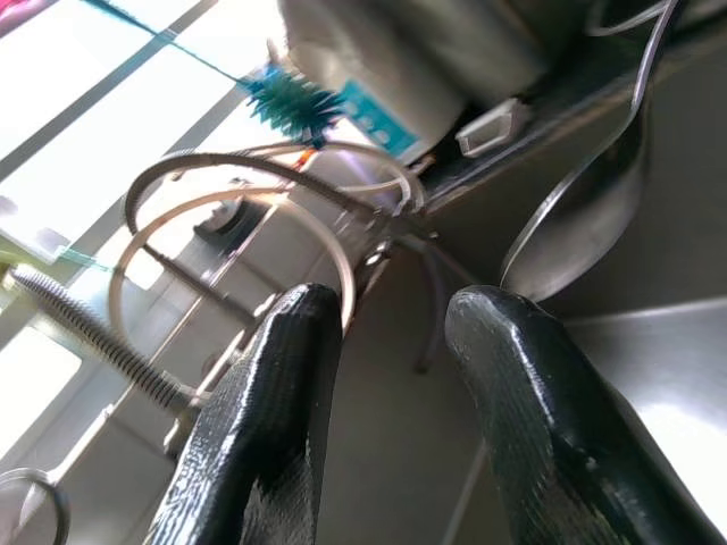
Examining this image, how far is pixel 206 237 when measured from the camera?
0.56m

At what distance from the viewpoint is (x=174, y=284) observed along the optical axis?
1.564 ft

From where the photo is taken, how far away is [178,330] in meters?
0.47

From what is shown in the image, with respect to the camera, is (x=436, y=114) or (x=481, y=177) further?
(x=436, y=114)

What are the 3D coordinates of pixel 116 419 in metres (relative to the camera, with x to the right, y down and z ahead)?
(-0.235, 0.138, 0.425)

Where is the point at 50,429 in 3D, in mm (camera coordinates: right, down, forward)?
(-334, 166, 479)

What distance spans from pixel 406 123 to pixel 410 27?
0.10m

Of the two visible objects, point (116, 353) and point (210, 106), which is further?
point (210, 106)

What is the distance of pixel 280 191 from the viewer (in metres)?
0.48

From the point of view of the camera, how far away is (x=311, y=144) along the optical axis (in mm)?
410

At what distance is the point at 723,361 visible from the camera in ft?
1.26

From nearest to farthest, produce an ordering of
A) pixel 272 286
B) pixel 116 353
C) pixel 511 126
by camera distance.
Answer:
pixel 116 353 → pixel 511 126 → pixel 272 286

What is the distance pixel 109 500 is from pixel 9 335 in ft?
0.64

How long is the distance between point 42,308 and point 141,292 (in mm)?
164

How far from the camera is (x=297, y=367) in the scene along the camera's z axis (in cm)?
6.7

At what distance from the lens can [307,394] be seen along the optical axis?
64mm

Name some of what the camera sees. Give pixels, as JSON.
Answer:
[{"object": "spoon", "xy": [581, 216]}]

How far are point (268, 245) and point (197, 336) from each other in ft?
0.42
